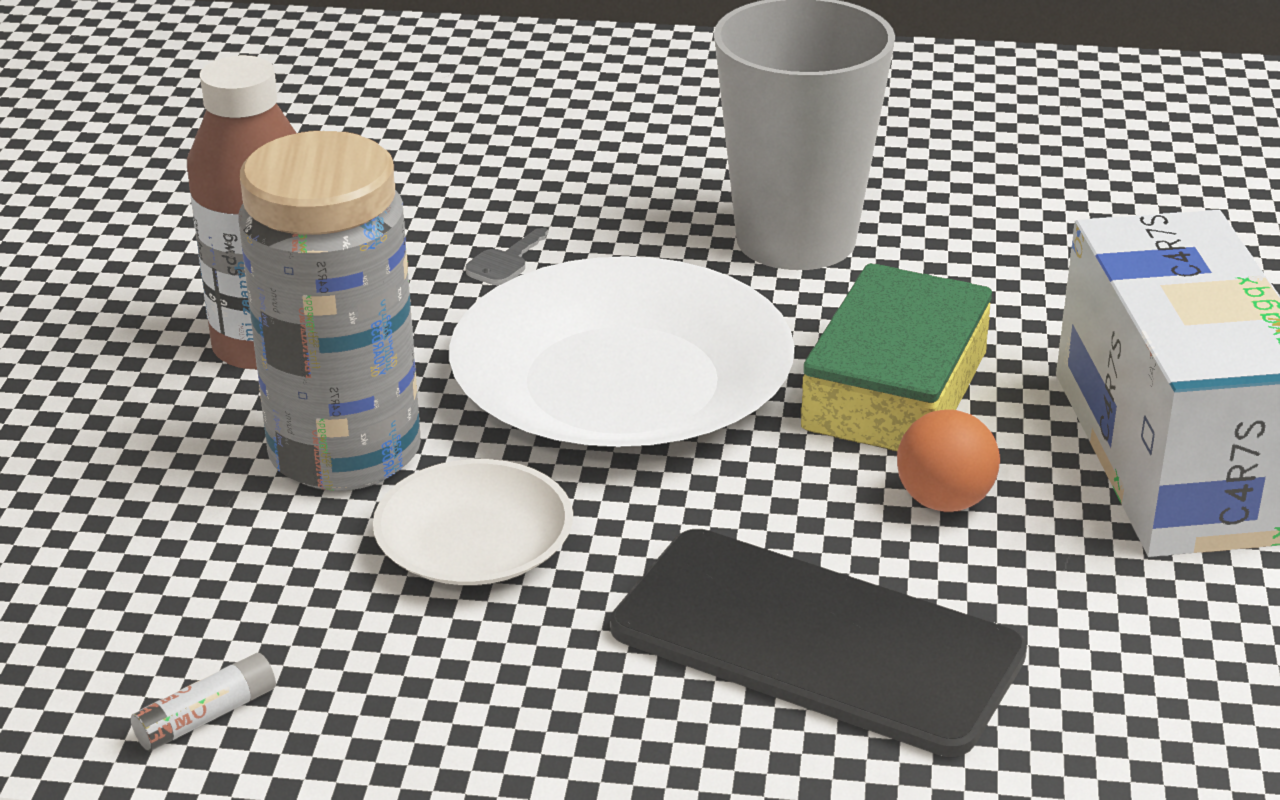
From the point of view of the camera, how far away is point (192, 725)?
76.2 centimetres

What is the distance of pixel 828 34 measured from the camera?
3.338 ft

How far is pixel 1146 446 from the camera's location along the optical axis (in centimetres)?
83.5

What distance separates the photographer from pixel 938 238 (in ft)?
3.418

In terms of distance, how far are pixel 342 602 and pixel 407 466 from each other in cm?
8.7

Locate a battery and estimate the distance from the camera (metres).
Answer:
(203, 701), 0.763 metres

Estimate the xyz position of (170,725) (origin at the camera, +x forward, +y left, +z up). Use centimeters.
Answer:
(75.6, 16.0, -11.1)

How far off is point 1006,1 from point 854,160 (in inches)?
12.81

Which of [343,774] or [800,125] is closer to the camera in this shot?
[343,774]

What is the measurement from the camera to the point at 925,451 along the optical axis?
0.846m

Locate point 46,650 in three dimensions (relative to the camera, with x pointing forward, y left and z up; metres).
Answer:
(0.803, 0.216, -0.091)

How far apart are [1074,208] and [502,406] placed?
1.068 ft

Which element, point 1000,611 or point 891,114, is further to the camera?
point 891,114

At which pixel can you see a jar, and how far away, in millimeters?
(330,308), 826 millimeters

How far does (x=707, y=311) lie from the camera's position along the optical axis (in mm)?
968

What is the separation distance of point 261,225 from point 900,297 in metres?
0.277

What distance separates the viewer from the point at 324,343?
835 millimetres

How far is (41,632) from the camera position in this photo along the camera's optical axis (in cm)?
81.2

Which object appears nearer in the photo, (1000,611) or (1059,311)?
(1000,611)
